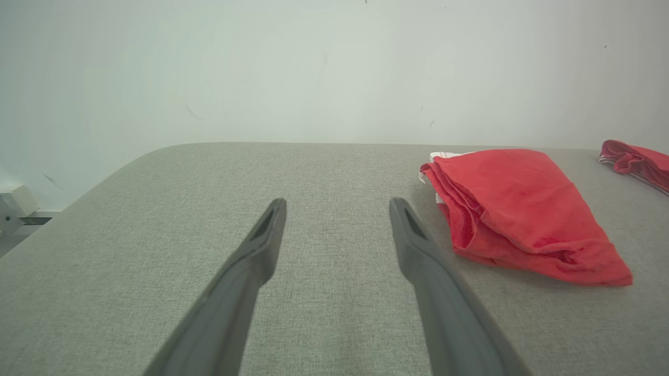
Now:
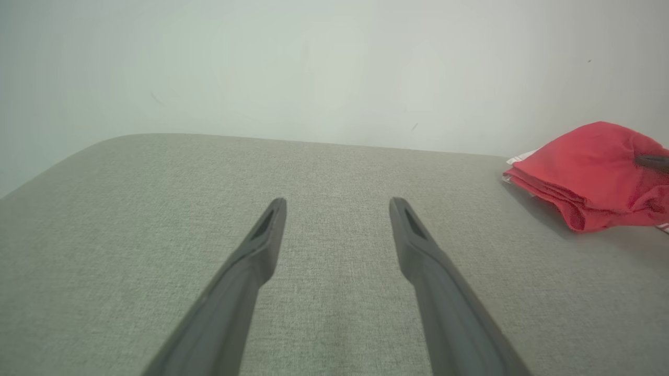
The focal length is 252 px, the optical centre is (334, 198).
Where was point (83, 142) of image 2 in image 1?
[128, 155]
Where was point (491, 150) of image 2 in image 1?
[509, 141]
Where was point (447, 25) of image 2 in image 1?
[458, 24]
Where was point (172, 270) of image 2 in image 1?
[228, 251]
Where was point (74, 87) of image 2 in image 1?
[120, 107]
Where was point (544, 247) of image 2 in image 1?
hidden
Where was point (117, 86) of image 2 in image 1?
[157, 103]
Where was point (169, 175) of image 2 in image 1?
[214, 177]
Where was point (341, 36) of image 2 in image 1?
[356, 43]
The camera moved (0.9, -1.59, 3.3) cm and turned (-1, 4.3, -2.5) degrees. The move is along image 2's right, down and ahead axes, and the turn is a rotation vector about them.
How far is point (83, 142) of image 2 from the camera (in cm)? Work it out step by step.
Match in image 1: (128, 155)
Lens distortion: too large to triangulate
Estimated depth ≈ 55.4 cm
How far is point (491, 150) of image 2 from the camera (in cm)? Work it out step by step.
Match in image 1: (509, 141)
Lens distortion: small
With the camera's turn undone = (509, 141) rotated by (1, -4.3, 2.5) degrees = (485, 146)
Parallax in x = 485 - 491 = -6 px, too small to triangulate
Estimated depth ≈ 66.4 cm
